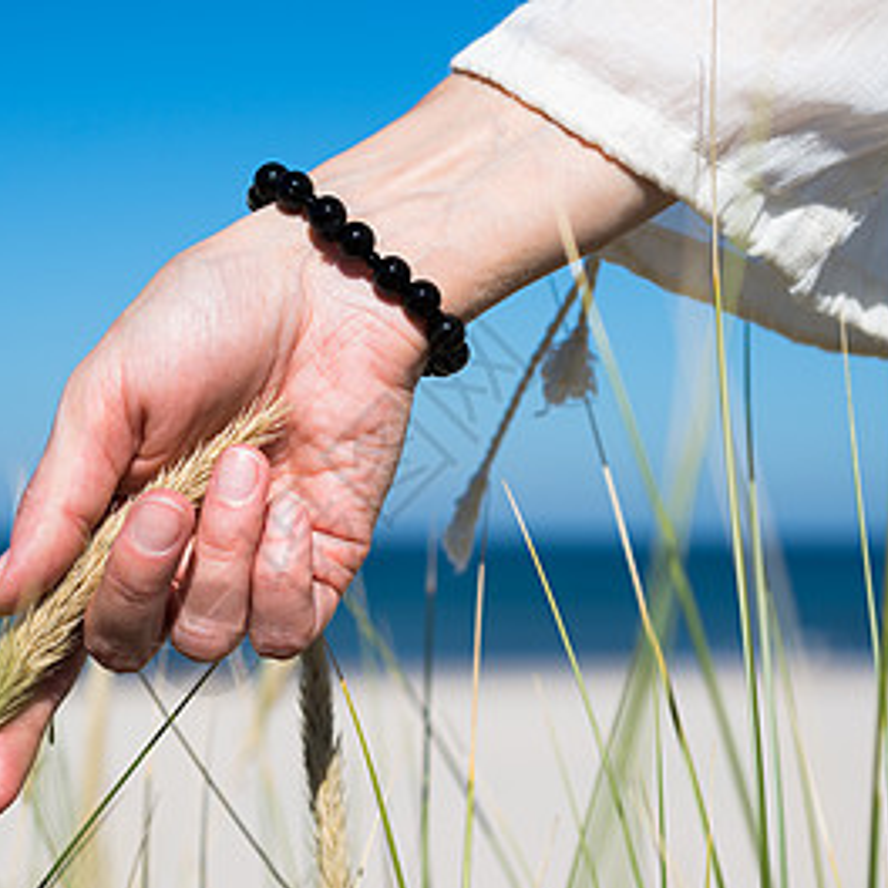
direct distance the dry grass stalk at (x=31, y=654)–the black beaded bracelet at (x=364, y=250) - 15.8 centimetres
the spot at pixel (x=671, y=85) / the spot at pixel (x=280, y=260) distance - 10.9 centimetres
the dry grass stalk at (x=31, y=654) range from camera - 44.9 centimetres
